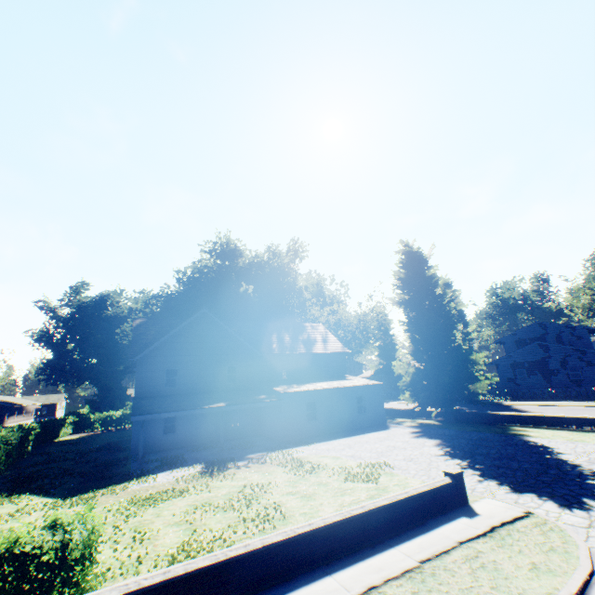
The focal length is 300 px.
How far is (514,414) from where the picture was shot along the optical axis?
20609 millimetres

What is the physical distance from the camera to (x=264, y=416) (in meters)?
25.6

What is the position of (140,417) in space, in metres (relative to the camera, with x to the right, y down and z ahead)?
(-9.70, 7.46, 18.42)

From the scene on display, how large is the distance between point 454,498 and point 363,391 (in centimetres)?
1791

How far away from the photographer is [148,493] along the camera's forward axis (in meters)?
12.7

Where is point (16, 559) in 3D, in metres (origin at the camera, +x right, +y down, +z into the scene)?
(-4.70, 4.37, 4.97)

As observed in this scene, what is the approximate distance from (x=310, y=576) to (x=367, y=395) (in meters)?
21.5

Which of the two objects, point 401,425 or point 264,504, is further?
point 401,425

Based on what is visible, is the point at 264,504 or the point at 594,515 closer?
the point at 594,515

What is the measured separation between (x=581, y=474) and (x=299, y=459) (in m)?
11.6

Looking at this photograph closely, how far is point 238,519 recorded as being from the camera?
9.43 meters

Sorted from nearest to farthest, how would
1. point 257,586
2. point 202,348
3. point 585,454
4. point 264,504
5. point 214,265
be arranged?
point 257,586 → point 264,504 → point 585,454 → point 202,348 → point 214,265

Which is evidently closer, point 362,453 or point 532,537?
point 532,537

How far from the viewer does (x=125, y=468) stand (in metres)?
17.7

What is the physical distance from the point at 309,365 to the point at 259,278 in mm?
20496

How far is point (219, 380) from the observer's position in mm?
26031

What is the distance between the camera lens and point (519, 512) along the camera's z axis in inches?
319

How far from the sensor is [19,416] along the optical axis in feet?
199

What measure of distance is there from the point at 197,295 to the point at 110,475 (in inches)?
1095

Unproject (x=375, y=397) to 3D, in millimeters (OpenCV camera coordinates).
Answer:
(7029, 9049, 26938)

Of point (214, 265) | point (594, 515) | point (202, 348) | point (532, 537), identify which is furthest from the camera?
point (214, 265)

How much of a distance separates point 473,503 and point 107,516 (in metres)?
12.2

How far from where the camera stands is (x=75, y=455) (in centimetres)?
2353
